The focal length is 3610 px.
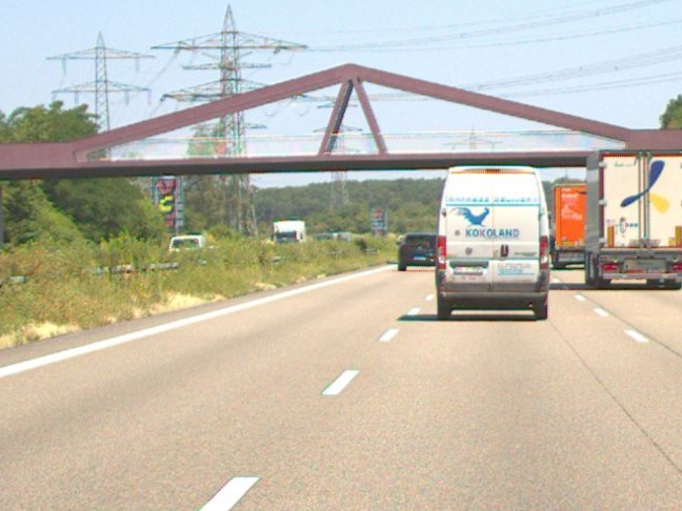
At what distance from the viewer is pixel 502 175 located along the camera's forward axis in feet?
207

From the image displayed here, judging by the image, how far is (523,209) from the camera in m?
63.1

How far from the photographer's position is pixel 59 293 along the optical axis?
57.8 metres

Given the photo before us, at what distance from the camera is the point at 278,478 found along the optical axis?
2201cm

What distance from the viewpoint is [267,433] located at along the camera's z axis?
2713cm

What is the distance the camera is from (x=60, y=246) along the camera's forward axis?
63296 mm
